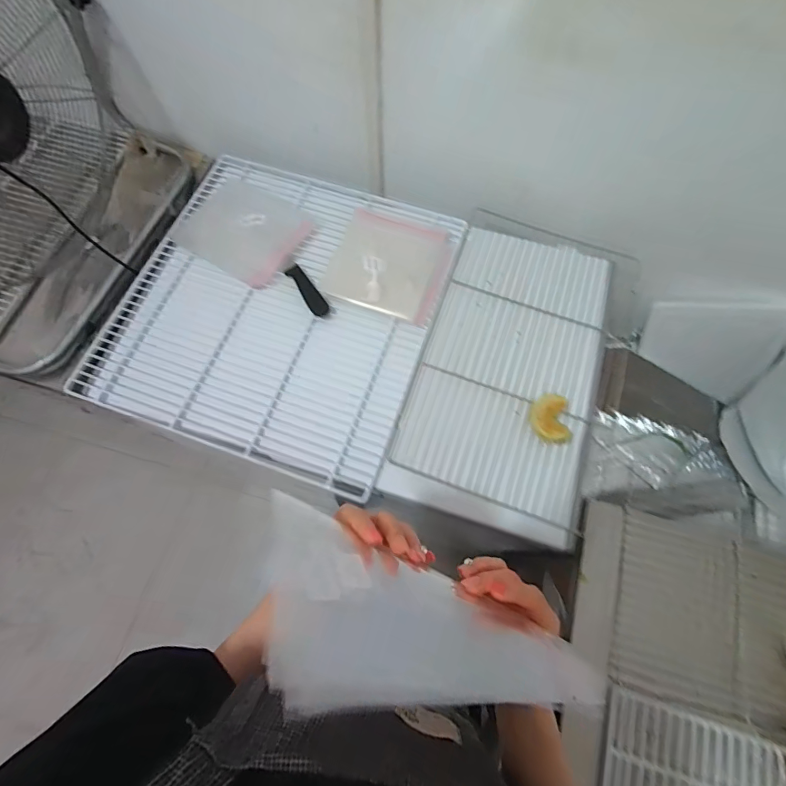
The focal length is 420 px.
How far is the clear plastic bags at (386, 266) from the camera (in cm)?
78.1
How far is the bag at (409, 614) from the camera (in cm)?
27.5
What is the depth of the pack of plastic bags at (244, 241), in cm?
80.7
